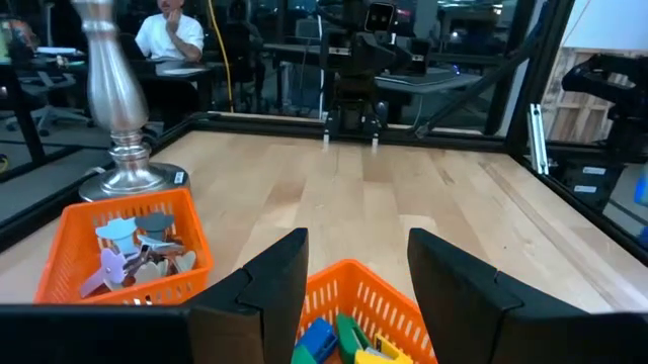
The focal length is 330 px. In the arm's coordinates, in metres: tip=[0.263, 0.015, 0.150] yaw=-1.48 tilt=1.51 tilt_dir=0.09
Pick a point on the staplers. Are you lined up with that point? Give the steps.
Staplers: at (344, 339)
Where the gripper would land if lowered vertically: below the picture
Error right in the picture ≈ 0.013 m
Error up in the picture ≈ 0.083 m
Picture right, in the arm's axes = (cos(yaw), sin(yaw)) = (cos(-1.48), sin(-1.48)) = (0.091, -0.996)
Picture up, in the arm's axes = (-sin(yaw), cos(yaw)) = (0.996, 0.091)
Move = error right × picture right + error up × picture up = 0.013 × (0.091, -0.996) + 0.083 × (0.996, 0.091) = (0.084, -0.005) m
Goal = tip + move = (0.263, 0.015) + (0.084, -0.005) = (0.347, 0.010) m
Distance to move = √(0.084² + (-0.005)²) = 0.084 m
Lined up (within 0.02 m)? 0.084 ≥ 0.02, so no
